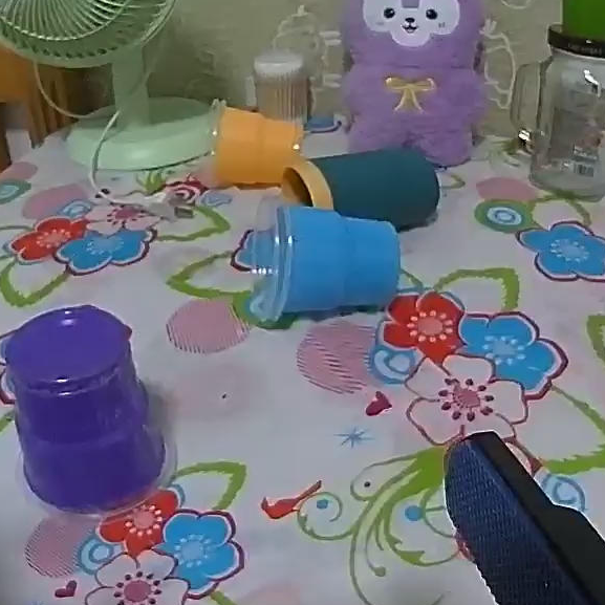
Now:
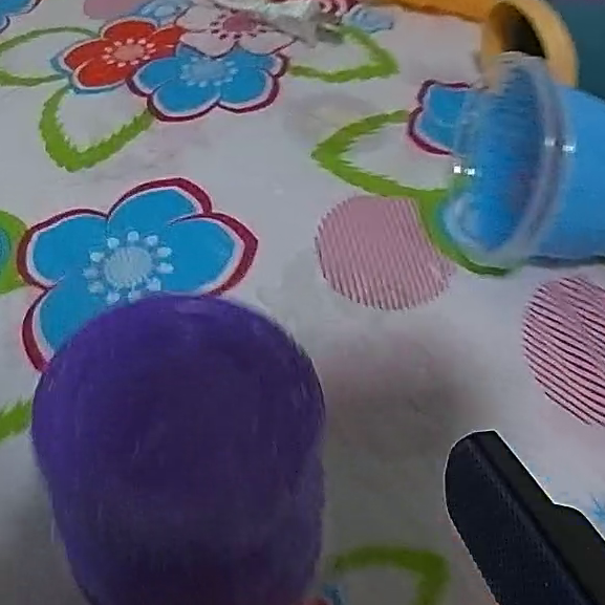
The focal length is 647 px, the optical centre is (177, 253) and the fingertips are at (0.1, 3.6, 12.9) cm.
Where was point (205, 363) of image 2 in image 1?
[76, 330]
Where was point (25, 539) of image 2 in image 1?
[2, 481]
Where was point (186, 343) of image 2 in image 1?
[68, 324]
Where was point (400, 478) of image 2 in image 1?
[215, 430]
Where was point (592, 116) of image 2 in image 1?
[316, 218]
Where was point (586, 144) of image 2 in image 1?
[307, 235]
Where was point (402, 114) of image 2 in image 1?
[227, 253]
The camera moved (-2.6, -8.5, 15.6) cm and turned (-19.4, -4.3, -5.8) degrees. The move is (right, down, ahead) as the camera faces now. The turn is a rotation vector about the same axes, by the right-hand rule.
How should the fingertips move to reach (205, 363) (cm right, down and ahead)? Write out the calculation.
Match in image 1: (76, 330)
Lens distortion: small
Corrected for the turn = (76, 330) rotated by (19.4, 4.3, 5.8) degrees = (128, 100)
Shift in y = 100 - 363 = -263 px
Pixels from centre = 100 - 253 = -153 px
Depth = (focal length * move down - pixels from centre * move ahead) / shift = (647 * (-8.5) - (-153) * 15.6) / (-263) = (-5499.5 - (-2386.8)) / (-263) = -3112.7 / (-263) = 11.8 cm
Right of the camera = (x - centre x) * depth / focal length = (205 - 177) * 11.8 / 647 = 0.5 cm
Down from the camera = (y - centre y) * depth / focal length = (363 - 253) * 11.8 / 647 = 2.0 cm
From the fingertips = (right, down, depth) - fingertips = (0.5, 2.0, 11.8) - (0.1, 3.6, 12.9) = (0.4, -1.6, -1.1) cm
Between the fingers? no
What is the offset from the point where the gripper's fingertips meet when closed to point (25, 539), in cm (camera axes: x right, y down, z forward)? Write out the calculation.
Match in image 1: (2, 481)
Lens distortion: large, but it has little effect on this depth
Corrected for the turn = (2, 481) rotated by (19.4, 4.3, 5.8) degrees = (51, 237)
Shift in y = 237 - 539 = -302 px
Pixels from centre = 237 - 253 = -16 px
Depth = (focal length * move down - pixels from centre * move ahead) / shift = (647 * (-8.5) - (-16) * 15.6) / (-302) = (-5499.5 - (-249.6)) / (-302) = -5249.9 / (-302) = 17.4 cm
Right of the camera ≈ -4.5 cm
Down from the camera ≈ 8.5 cm
From the fingertips = (right, down, depth) - fingertips = (-4.5, 8.5, 17.4) - (0.1, 3.6, 12.9) = (-4.6, 4.9, 4.5) cm
Between the fingers? no
